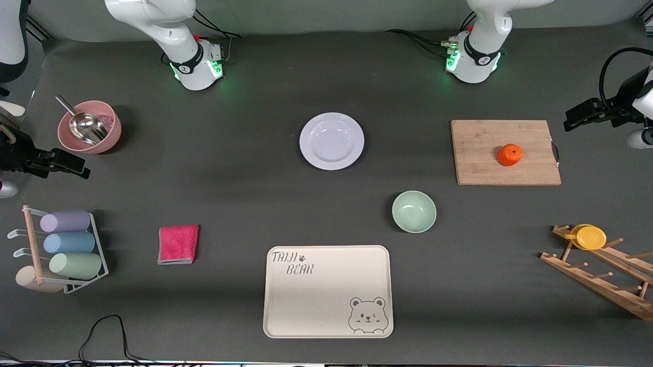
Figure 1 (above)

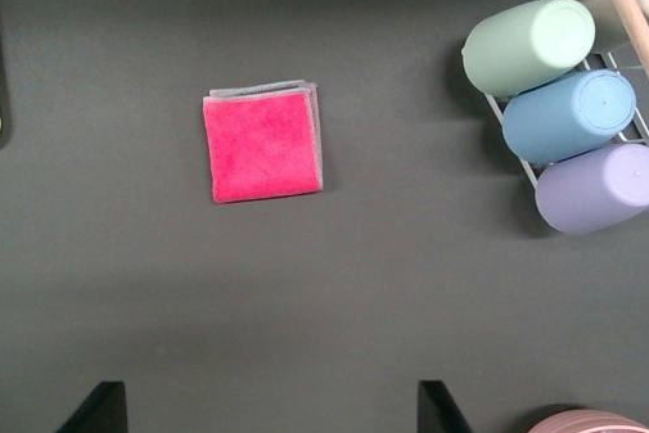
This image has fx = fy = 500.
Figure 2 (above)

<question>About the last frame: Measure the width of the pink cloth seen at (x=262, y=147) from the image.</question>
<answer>4.8 inches</answer>
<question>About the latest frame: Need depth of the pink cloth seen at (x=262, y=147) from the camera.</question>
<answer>21.2 inches</answer>
